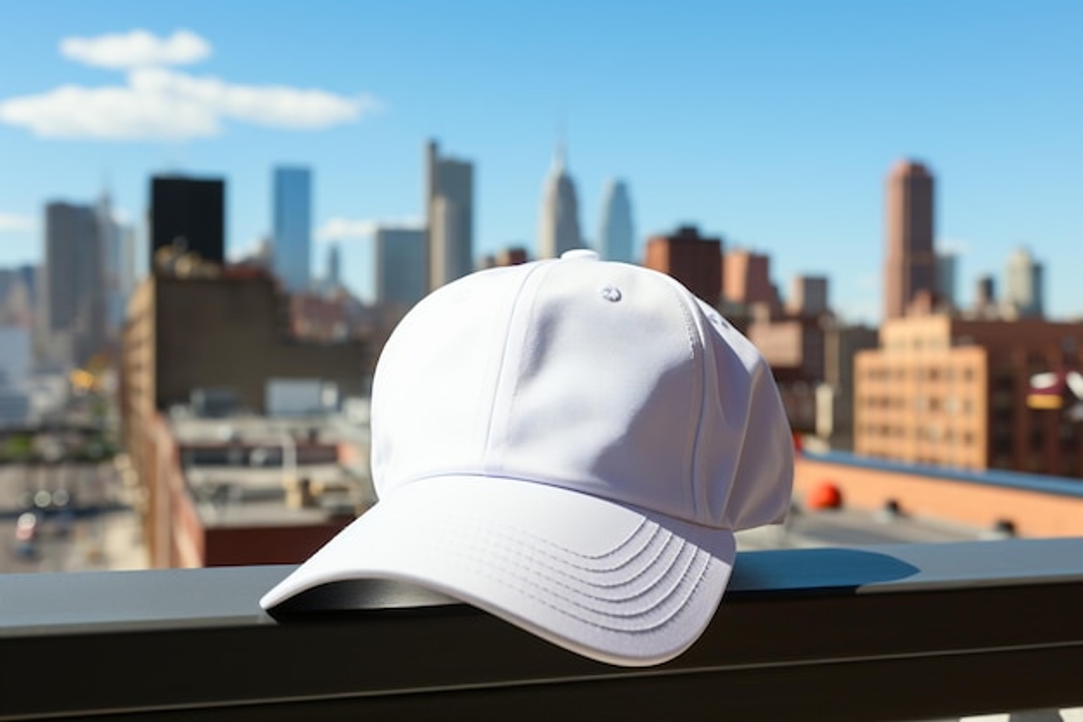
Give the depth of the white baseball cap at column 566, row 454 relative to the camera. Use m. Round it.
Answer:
About 0.81 m
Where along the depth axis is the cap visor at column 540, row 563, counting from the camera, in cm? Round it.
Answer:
About 80 cm
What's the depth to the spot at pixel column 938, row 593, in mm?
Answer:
About 810 mm
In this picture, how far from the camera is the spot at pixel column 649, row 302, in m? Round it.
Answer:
About 0.81 m
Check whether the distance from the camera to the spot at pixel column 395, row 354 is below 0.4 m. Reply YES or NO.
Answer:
NO
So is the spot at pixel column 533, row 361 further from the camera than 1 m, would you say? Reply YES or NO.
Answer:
NO
